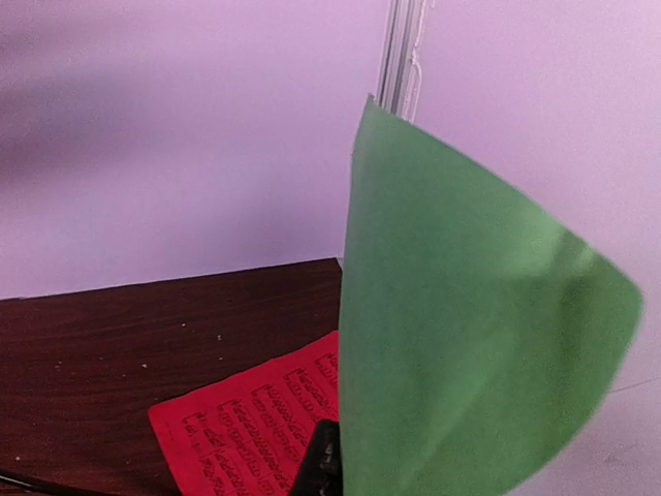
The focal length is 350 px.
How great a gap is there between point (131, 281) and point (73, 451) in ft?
0.951

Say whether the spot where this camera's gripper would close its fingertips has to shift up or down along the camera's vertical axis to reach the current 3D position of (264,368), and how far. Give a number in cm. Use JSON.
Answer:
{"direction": "down", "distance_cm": 10.2}

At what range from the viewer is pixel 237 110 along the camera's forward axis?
16.61 inches

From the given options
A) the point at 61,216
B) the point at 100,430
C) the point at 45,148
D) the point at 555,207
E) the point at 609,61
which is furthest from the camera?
the point at 61,216

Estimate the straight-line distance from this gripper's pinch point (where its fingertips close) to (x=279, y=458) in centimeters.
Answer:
30.6

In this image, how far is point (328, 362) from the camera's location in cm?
44.4

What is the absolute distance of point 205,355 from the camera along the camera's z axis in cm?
42.8

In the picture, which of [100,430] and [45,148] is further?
[45,148]

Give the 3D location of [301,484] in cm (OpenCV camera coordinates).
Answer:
(-0.7, 4.9, 6.0)

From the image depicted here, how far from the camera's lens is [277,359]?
1.439 feet

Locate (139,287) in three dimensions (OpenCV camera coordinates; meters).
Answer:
(-0.315, 0.068, 0.505)

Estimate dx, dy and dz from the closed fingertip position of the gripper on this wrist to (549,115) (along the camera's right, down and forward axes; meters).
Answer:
(0.181, -0.165, 0.154)

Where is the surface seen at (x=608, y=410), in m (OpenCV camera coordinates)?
(0.226, 0.136, 0.207)

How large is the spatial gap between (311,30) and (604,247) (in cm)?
40.2

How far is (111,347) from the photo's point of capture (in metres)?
0.407

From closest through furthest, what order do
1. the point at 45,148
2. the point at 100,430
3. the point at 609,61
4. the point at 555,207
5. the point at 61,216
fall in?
the point at 609,61 < the point at 555,207 < the point at 100,430 < the point at 45,148 < the point at 61,216

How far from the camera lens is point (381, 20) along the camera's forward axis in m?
0.405

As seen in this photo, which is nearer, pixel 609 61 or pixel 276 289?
pixel 609 61

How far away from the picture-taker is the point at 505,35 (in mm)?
269

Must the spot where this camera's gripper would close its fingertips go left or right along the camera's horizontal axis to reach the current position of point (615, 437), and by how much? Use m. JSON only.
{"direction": "right", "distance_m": 0.231}

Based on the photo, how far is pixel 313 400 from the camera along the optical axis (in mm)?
398

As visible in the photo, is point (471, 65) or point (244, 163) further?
point (244, 163)

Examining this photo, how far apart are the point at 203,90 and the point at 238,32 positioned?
84mm

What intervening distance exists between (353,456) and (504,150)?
12.62 inches

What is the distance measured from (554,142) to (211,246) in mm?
478

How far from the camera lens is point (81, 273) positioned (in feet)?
1.521

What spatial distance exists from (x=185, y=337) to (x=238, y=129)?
292 mm
